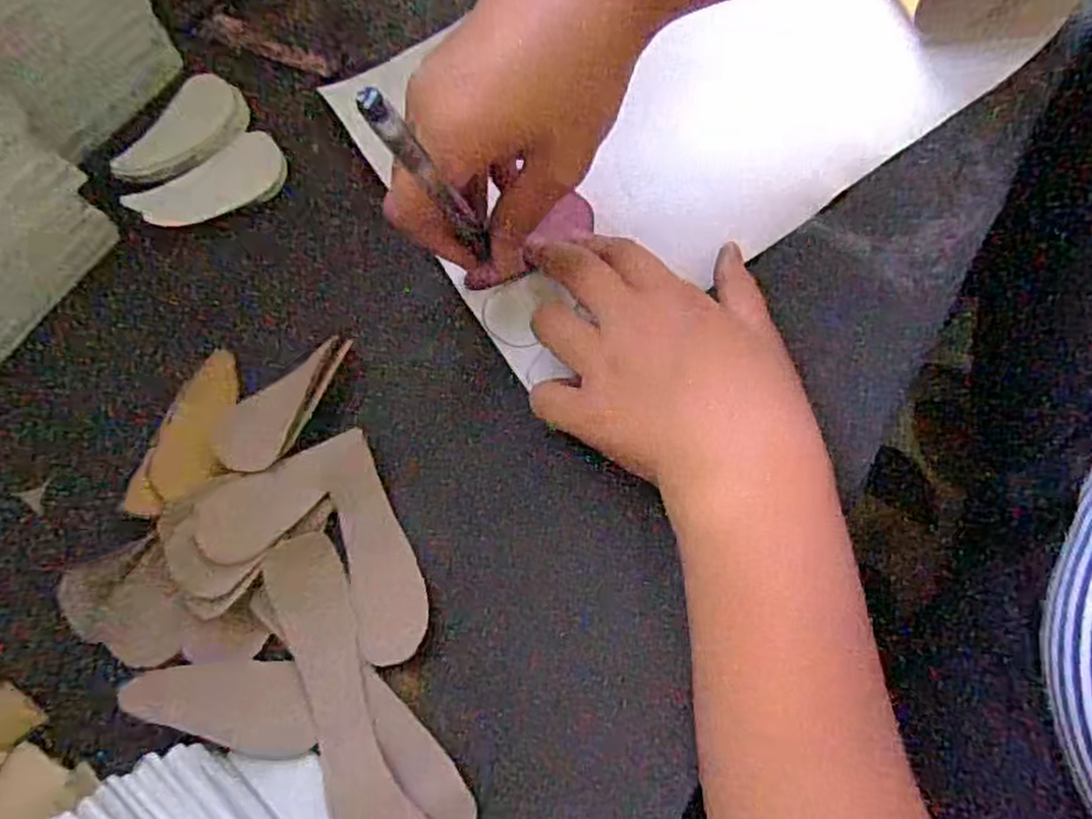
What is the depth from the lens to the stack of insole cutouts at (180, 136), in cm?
36.4
